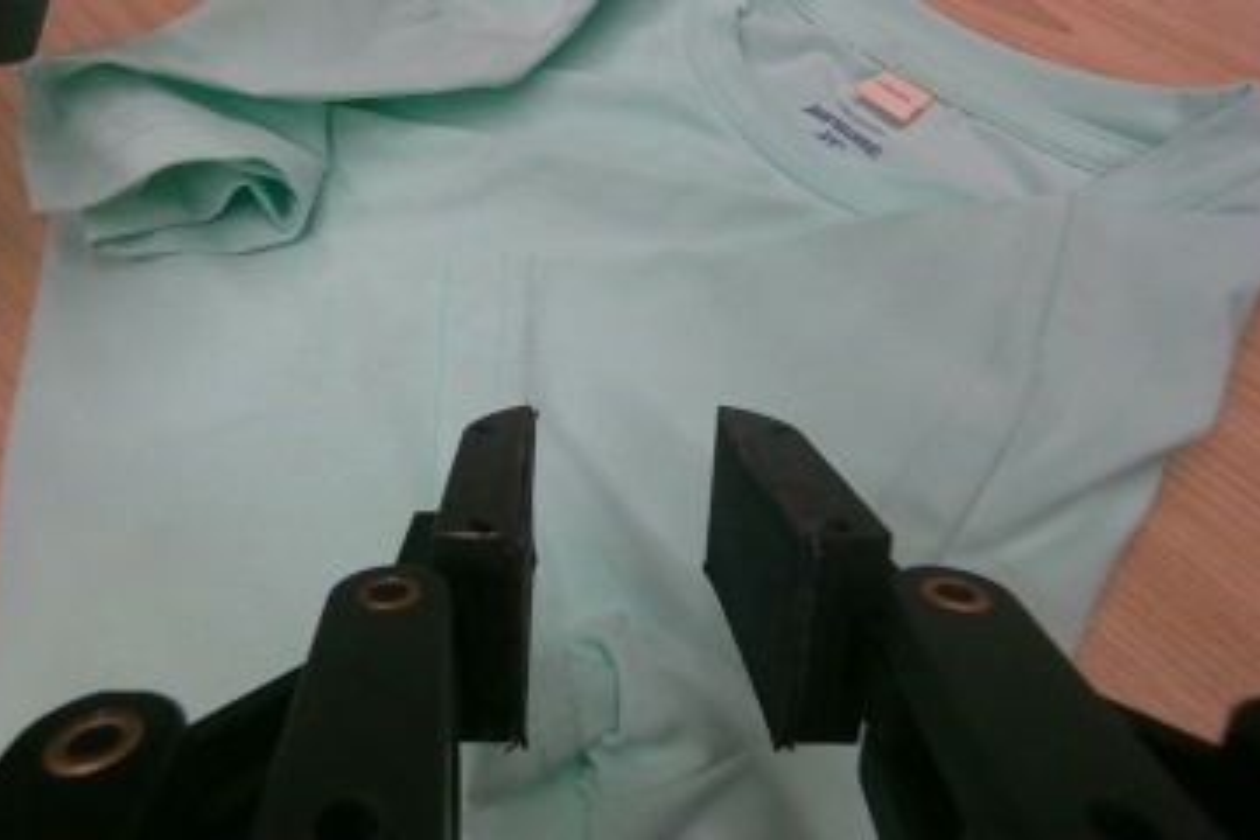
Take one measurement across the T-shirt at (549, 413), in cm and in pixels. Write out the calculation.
True size ≈ 23.3 cm
Edges: (18, 400), (1200, 431)
Size in pixels = √((1200 - 18)² + (431 - 400)²) = 1182 px
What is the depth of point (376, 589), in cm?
7.1
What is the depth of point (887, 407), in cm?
14.6
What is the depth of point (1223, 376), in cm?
13.5
